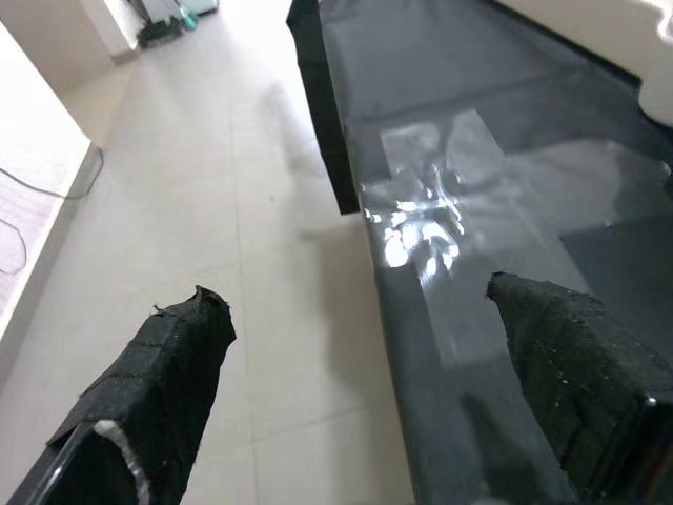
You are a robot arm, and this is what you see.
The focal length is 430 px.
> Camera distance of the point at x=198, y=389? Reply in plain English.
The distance from the camera to the point at x=198, y=389 is 3.2 inches.
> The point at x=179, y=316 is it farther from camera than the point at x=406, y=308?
no
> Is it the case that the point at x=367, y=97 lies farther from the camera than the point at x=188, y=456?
yes
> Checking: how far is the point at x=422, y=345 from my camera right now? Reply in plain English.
By my estimate, the point at x=422, y=345 is 5.6 inches from the camera.
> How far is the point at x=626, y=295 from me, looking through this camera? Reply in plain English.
The camera sees the point at x=626, y=295 at a depth of 5.4 inches.
